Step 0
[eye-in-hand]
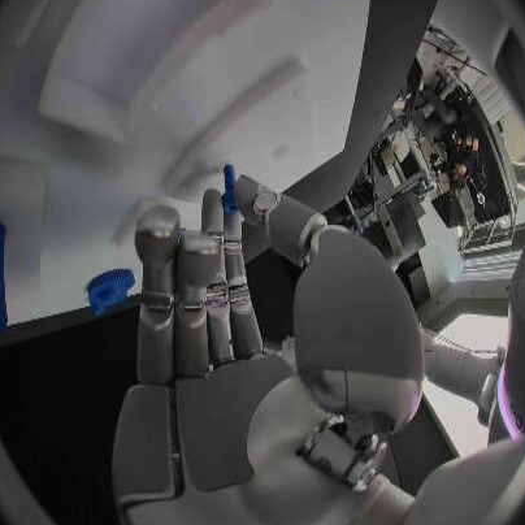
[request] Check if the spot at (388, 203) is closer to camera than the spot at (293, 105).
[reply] no
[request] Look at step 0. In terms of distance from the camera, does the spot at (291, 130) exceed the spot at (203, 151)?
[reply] yes
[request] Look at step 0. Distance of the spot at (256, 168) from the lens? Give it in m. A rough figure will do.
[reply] 0.15
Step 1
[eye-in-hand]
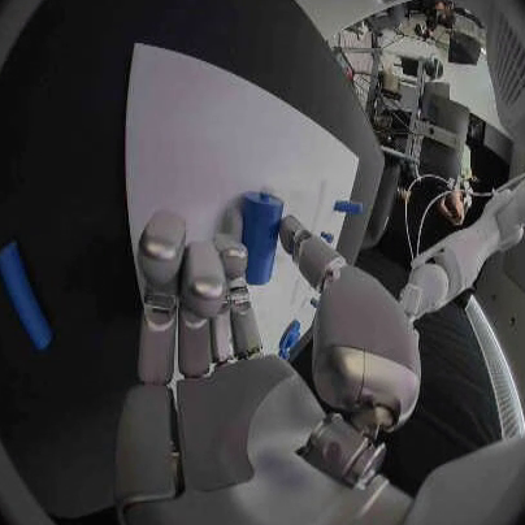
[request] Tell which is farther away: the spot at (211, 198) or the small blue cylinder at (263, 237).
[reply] small blue cylinder at (263, 237)
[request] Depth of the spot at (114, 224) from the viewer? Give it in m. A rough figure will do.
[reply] 0.08
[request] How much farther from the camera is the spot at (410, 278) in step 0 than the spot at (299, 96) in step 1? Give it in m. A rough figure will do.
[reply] 2.73
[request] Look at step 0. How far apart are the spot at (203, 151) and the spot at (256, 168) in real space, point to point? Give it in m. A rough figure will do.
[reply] 0.06
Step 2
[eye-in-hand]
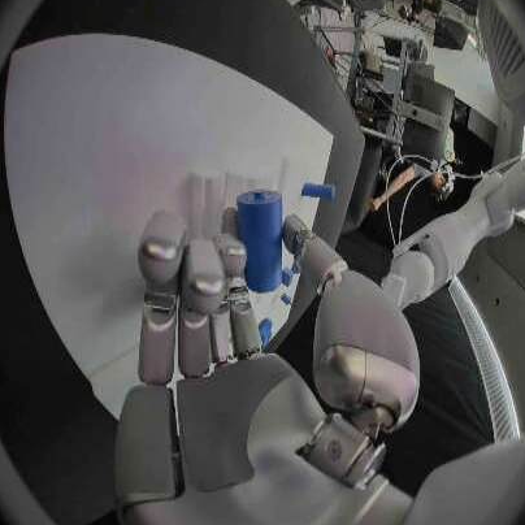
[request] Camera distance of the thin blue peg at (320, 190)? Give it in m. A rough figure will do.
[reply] 0.22
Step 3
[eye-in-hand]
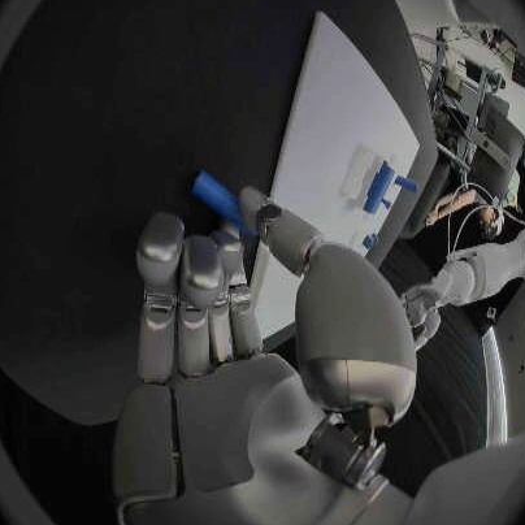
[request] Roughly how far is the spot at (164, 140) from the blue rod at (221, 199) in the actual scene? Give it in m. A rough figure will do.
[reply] 0.05
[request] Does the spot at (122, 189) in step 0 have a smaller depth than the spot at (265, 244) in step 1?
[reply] yes
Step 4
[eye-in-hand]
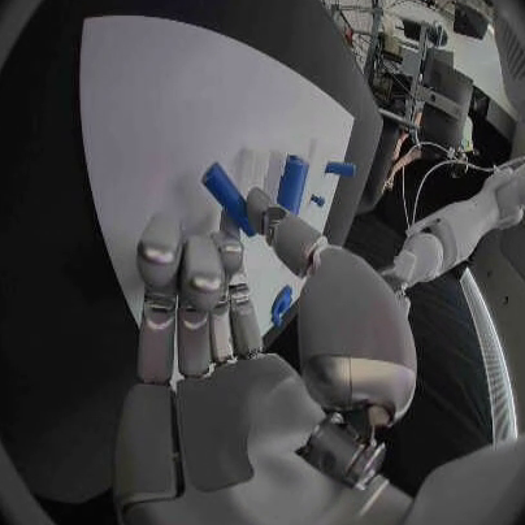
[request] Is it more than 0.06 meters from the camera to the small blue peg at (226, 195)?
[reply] yes
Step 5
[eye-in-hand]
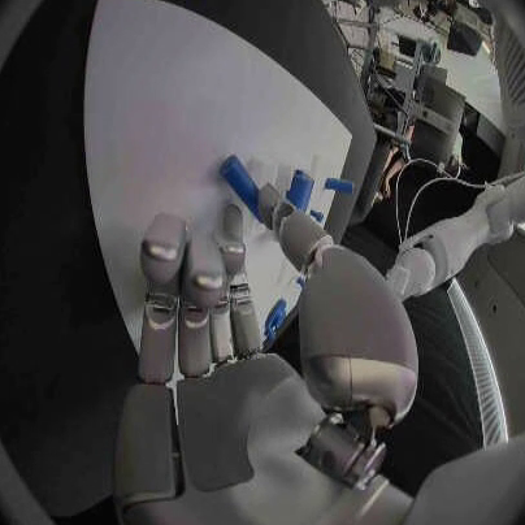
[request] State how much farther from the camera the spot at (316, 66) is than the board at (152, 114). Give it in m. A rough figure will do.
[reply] 0.07
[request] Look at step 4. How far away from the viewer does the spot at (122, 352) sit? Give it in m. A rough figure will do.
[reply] 0.13
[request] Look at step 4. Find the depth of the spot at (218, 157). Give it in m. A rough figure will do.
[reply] 0.12
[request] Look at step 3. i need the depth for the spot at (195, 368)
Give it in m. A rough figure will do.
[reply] 0.08
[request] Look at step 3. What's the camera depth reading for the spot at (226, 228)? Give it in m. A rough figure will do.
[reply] 0.13
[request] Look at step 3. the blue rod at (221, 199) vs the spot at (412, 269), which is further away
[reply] spot at (412, 269)
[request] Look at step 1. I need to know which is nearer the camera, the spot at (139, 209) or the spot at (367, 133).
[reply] spot at (139, 209)
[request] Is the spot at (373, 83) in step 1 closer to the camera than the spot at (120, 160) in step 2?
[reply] no
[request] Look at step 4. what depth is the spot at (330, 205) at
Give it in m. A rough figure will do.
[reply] 0.37
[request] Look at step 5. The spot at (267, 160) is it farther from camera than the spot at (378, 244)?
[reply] no
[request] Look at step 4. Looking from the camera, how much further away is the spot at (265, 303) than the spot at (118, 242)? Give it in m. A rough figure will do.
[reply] 0.22
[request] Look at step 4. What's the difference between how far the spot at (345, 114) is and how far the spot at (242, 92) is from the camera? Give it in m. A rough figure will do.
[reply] 0.13
